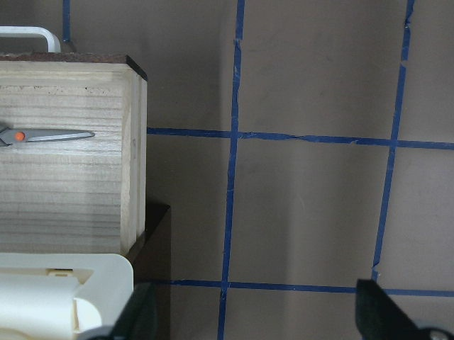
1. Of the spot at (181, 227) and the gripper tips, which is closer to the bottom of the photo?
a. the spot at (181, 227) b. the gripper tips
b
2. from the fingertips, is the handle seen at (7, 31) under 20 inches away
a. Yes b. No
a
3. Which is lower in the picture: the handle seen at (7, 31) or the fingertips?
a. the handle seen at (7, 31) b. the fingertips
b
